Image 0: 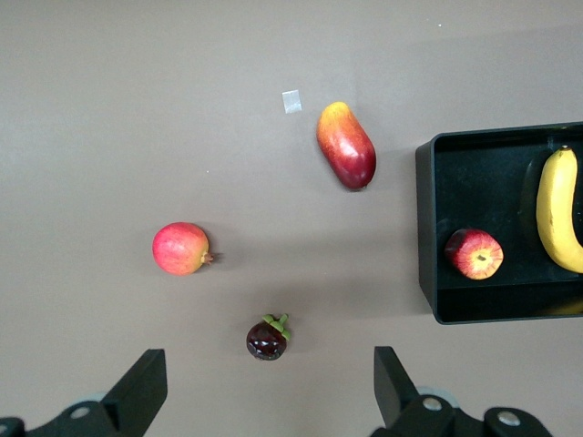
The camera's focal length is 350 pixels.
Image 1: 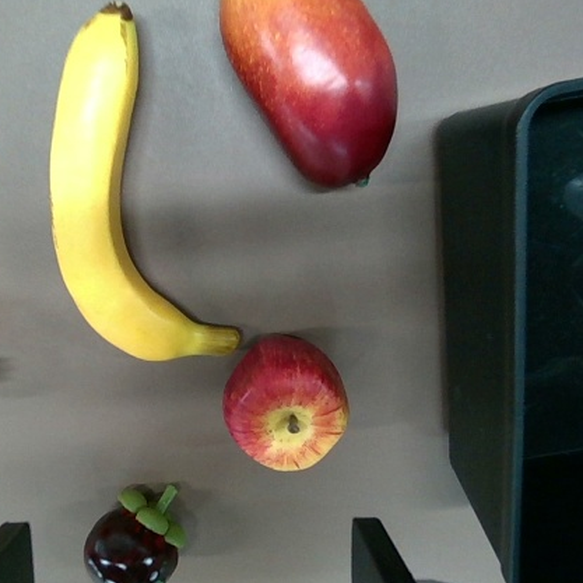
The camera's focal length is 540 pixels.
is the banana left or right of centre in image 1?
left
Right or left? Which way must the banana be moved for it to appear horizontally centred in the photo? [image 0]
left
